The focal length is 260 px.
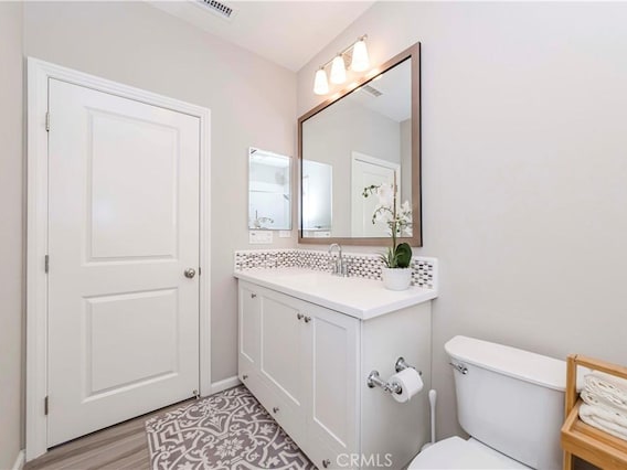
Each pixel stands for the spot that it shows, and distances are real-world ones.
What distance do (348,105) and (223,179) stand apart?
1036mm

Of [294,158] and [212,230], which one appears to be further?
[294,158]

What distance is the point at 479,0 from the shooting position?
1.10 meters

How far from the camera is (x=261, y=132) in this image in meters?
2.11

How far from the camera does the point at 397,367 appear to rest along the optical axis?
1066 mm

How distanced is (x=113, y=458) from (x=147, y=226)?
3.97ft

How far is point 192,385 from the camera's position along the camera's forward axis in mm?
1805

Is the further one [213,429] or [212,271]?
[212,271]

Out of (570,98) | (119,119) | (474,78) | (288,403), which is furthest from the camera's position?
(119,119)

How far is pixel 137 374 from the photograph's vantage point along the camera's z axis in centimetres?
163

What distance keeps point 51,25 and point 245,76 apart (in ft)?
3.44

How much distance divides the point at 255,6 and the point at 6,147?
1.50 m

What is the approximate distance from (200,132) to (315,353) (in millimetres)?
1624

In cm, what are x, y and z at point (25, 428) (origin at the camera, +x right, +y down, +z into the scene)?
(-141, 96, 136)

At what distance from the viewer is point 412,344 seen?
45.5 inches

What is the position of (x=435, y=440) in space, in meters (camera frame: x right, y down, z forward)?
(0.60, 1.01, 1.23)

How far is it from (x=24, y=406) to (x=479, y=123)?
101 inches

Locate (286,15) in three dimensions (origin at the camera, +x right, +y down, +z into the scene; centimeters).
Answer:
(-17, -143, 171)

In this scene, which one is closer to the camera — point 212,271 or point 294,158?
point 212,271

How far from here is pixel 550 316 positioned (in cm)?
91

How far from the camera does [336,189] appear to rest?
74.7 inches

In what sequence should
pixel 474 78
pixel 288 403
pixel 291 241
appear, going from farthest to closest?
1. pixel 291 241
2. pixel 288 403
3. pixel 474 78

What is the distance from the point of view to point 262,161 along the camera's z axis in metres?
2.10
